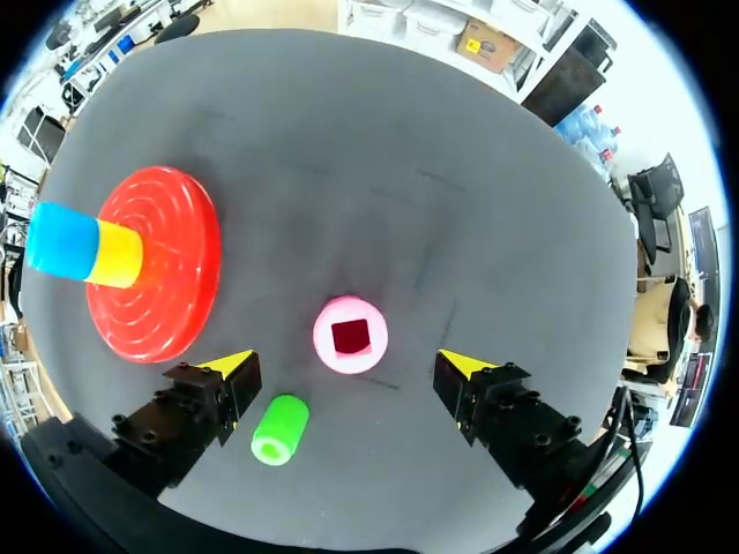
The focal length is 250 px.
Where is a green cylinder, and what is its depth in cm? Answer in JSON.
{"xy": [280, 428], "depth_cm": 11.1}
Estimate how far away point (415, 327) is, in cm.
16.3
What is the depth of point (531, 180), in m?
0.186
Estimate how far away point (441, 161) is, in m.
0.182
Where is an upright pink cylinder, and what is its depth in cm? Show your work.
Location: (349, 330)
Edges: (313, 334), (387, 334)
Size in the image = 387 - 313 = 74 px
Real size ≈ 3.4 cm
Depth = focal length × real size / size in the image = 250 × 3.4 / 74 = 11.5 cm
